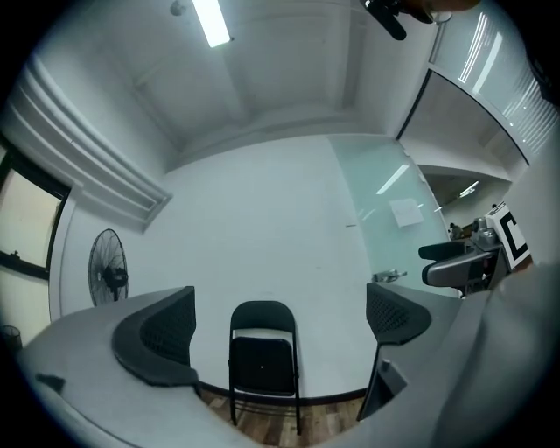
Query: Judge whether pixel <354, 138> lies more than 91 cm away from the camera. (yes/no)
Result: yes
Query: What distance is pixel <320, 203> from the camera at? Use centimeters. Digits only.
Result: 103.4
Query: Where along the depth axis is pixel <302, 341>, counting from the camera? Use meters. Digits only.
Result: 0.710
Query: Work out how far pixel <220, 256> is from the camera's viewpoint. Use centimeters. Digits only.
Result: 101.1
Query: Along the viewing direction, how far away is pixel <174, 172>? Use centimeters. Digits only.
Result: 154.2
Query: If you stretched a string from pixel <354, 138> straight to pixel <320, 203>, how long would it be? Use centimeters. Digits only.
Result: 94.2
